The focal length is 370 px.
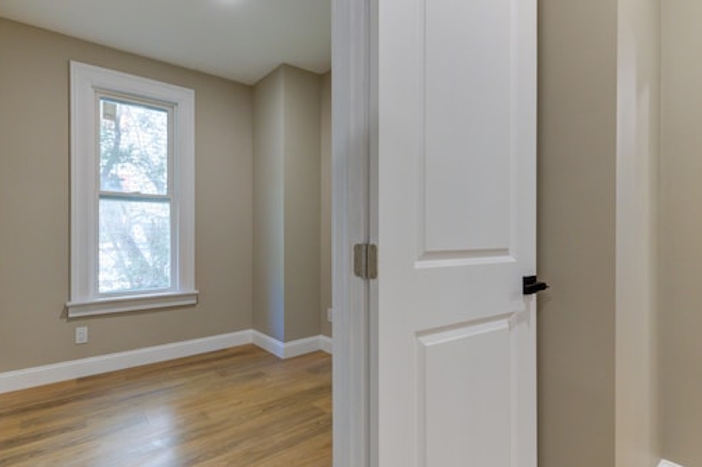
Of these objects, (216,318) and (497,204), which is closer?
(497,204)

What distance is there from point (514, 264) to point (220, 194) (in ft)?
9.44

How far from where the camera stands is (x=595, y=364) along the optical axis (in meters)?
1.34

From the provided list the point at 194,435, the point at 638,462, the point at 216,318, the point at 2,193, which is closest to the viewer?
the point at 638,462

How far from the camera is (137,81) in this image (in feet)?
9.62

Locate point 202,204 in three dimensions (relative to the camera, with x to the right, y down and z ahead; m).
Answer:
(-1.42, -0.28, 3.35)

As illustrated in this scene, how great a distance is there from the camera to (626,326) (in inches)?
54.1

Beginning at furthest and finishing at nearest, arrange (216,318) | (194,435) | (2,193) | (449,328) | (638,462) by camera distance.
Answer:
(216,318) > (2,193) > (194,435) > (638,462) > (449,328)

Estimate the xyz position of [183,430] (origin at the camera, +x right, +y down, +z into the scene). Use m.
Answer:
(-0.98, 1.14, 2.05)

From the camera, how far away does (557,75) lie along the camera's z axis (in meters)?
1.42

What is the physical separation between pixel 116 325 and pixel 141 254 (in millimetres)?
616

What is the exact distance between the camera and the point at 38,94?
2500 millimetres

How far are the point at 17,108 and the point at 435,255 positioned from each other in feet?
10.2

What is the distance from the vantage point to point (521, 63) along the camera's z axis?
1348 mm

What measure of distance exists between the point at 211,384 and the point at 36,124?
7.62 ft

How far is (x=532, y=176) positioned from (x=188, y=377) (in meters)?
2.74

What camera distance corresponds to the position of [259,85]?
3.60m

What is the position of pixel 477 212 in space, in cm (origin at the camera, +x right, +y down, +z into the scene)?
(39, -7, 121)

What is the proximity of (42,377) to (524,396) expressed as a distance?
315cm

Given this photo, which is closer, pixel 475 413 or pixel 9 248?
pixel 475 413

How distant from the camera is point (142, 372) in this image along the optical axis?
284cm

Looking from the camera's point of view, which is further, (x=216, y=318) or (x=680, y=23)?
(x=216, y=318)

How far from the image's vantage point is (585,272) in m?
1.35
